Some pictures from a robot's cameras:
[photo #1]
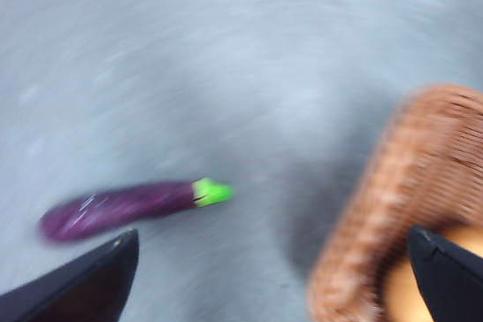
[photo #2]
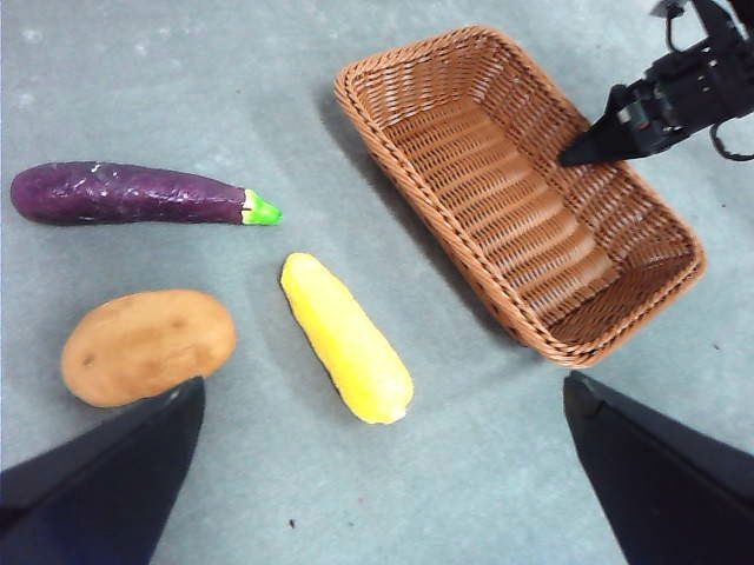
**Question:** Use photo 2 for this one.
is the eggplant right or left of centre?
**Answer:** Left.

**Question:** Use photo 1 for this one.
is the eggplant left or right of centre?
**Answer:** Left.

